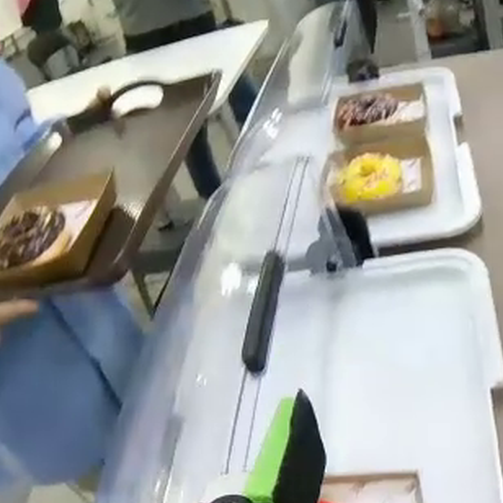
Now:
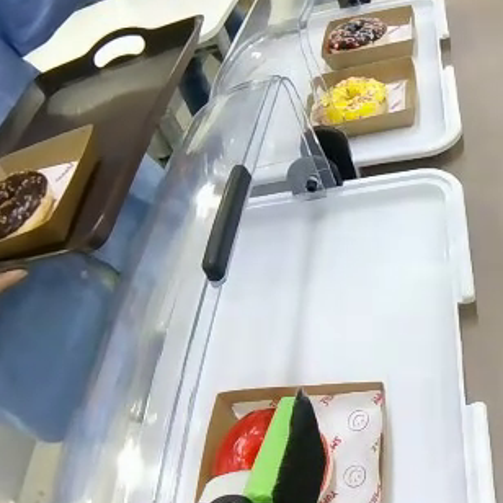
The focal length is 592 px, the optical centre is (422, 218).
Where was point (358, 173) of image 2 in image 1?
[377, 253]
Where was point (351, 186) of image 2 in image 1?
[371, 267]
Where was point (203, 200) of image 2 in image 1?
[228, 280]
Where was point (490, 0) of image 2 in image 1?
[499, 76]
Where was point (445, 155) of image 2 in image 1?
[465, 236]
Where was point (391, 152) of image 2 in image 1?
[410, 232]
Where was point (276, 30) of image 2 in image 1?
[295, 106]
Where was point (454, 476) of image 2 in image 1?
out of view
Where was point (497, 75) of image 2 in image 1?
out of view
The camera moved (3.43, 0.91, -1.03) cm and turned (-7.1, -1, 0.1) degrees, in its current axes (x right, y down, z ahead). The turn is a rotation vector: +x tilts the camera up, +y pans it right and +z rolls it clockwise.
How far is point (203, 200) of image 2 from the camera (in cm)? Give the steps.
Same point in image 1: (228, 280)
Lens distortion: too large to triangulate
Estimated depth ≈ 38.6 cm
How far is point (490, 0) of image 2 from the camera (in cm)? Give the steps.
Same point in image 1: (499, 76)
Lens distortion: too large to triangulate
Estimated depth ≈ 96.6 cm
